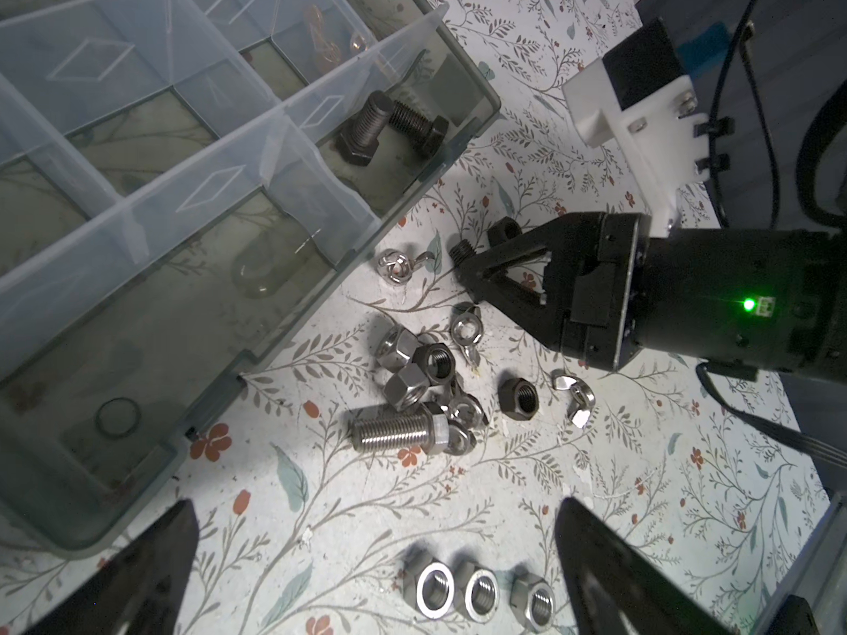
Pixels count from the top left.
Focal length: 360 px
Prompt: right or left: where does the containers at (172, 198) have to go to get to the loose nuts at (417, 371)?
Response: Right

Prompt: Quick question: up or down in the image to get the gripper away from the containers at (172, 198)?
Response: Down

